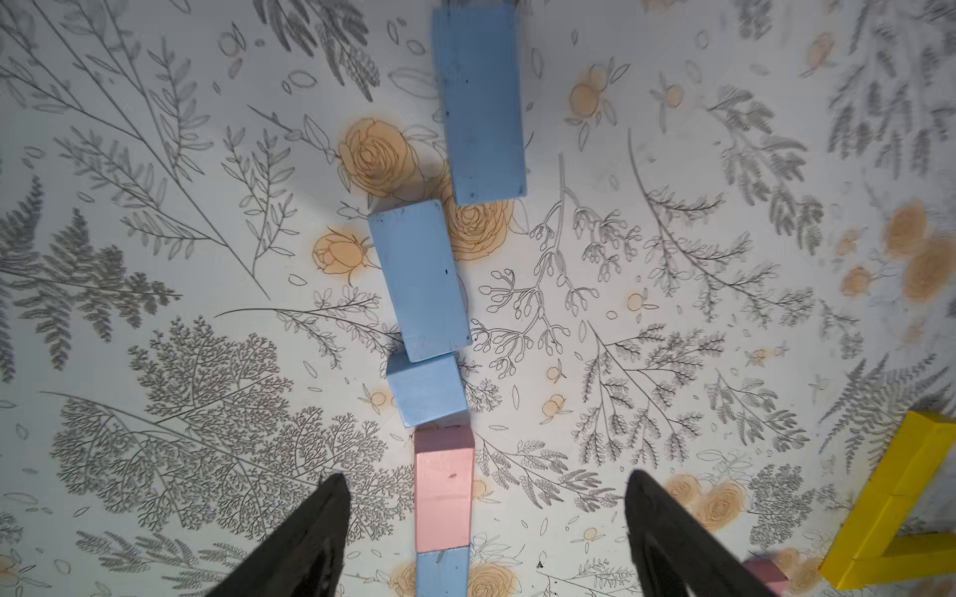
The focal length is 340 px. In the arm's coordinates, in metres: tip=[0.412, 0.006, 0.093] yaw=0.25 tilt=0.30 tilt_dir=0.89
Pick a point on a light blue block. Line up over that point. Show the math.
Light blue block: pixel (426, 386)
Spot straight below the gripper: (451, 377)
Gap right in the picture ≈ -0.011 m
Gap up in the picture ≈ -0.003 m
Picture right, in the arm's axes = (cos(yaw), sin(yaw)) = (cos(0.25), sin(0.25)) = (0.969, 0.247)
Picture up, in the arm's axes = (-sin(yaw), cos(yaw)) = (-0.247, 0.969)
Move = gap right × picture right + gap up × picture up = -0.011 × (0.969, 0.247) + (-0.003) × (-0.247, 0.969) = (-0.010, -0.006) m
Target = tip + move = (0.412, 0.006) + (-0.010, -0.006) = (0.402, 0.000) m
Distance to move = √((-0.010)² + (-0.006)²) = 0.012 m
Already lined up (within 0.02 m)? 0.012 < 0.02, so yes
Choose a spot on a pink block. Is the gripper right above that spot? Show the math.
Pink block: pixel (443, 446)
Spot straight below the gripper: (451, 377)
Gap right in the picture ≈ -0.005 m
Gap up in the picture ≈ -0.036 m
Picture right, in the arm's axes = (cos(yaw), sin(yaw)) = (cos(0.25), sin(0.25)) = (0.969, 0.247)
Picture up, in the arm's axes = (-sin(yaw), cos(yaw)) = (-0.247, 0.969)
Move = gap right × picture right + gap up × picture up = -0.005 × (0.969, 0.247) + (-0.036) × (-0.247, 0.969) = (0.004, -0.036) m
Target = tip + move = (0.412, 0.006) + (0.004, -0.036) = (0.416, -0.030) m
Distance to move = √(0.004² + (-0.036)²) = 0.036 m
Lined up (within 0.02 m)? 0.036 ≥ 0.02, so no
